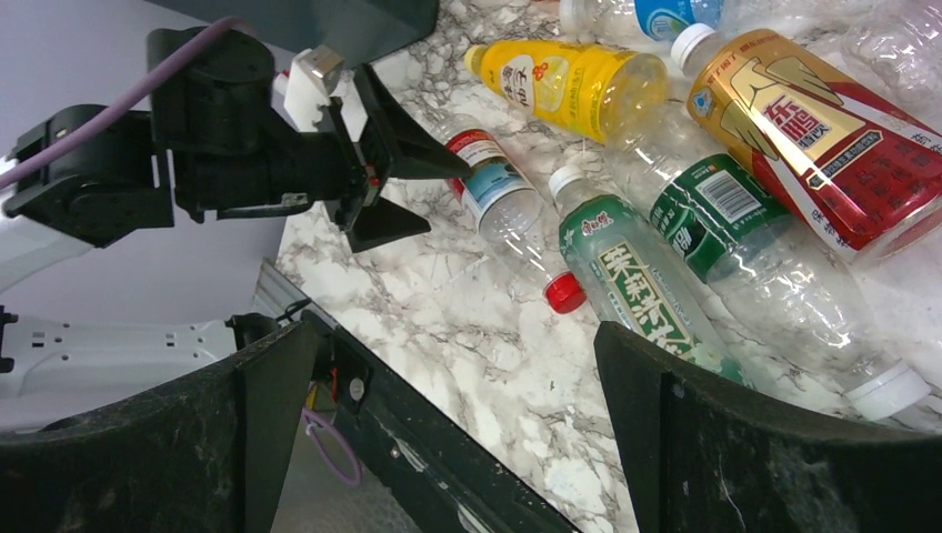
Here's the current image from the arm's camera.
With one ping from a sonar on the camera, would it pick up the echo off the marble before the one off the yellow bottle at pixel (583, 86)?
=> no
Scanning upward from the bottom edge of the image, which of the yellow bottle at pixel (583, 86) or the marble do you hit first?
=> the marble
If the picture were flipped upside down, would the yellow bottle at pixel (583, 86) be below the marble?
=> yes
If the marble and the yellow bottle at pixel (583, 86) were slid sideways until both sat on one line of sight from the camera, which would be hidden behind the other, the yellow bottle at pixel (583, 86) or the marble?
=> the marble
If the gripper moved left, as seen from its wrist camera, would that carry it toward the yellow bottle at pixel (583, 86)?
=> no
